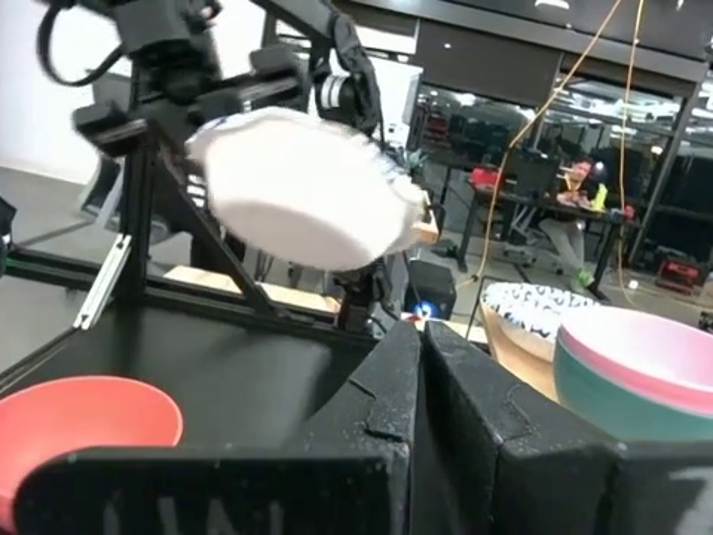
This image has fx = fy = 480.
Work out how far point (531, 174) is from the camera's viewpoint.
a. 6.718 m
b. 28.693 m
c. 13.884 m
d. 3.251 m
d
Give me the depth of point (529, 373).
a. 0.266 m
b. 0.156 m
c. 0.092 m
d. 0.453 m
d
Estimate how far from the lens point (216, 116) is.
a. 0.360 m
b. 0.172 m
a
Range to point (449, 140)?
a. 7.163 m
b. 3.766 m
b
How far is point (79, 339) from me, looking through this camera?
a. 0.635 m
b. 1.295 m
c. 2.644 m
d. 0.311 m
a
